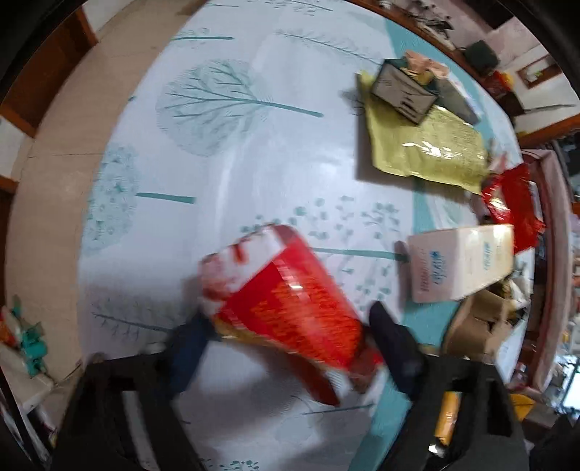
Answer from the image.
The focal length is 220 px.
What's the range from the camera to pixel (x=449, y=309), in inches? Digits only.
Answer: 5.9
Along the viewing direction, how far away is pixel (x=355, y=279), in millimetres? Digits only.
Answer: 132
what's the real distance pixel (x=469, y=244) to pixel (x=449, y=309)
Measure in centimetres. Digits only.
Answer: 7.4
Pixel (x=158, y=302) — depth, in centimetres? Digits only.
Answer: 10.6
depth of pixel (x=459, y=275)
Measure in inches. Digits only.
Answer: 4.3
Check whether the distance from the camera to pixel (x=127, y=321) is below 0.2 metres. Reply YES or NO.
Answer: YES
